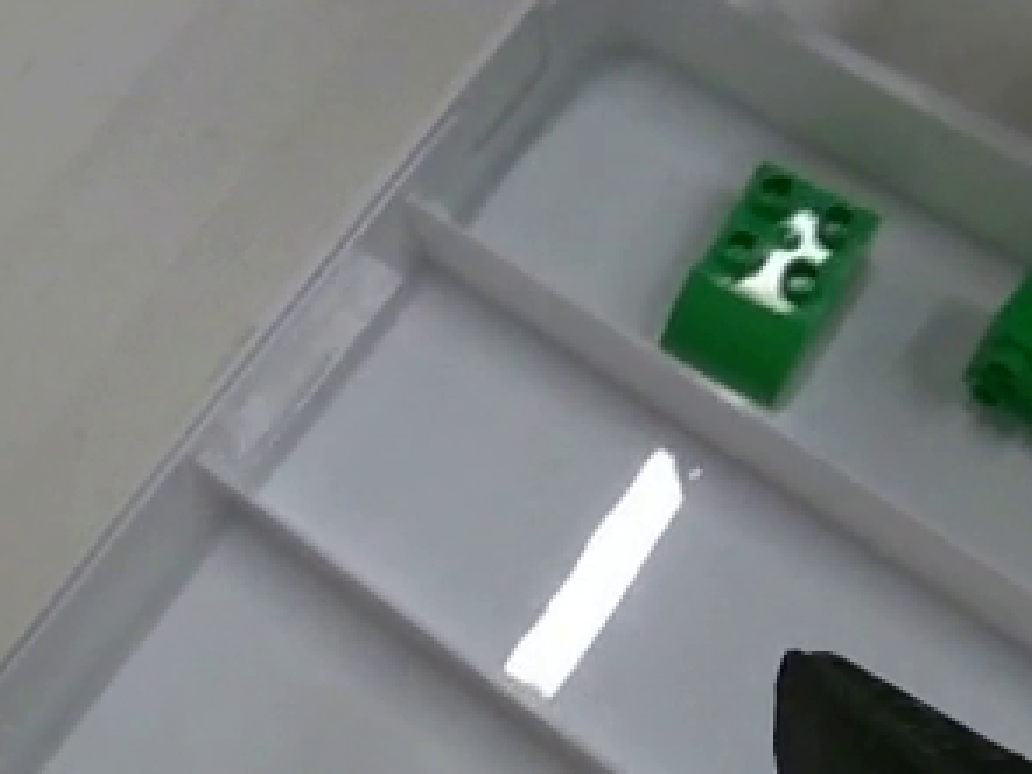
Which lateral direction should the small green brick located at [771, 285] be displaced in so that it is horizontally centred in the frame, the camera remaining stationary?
left
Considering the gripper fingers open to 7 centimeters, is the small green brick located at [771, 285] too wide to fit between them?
no
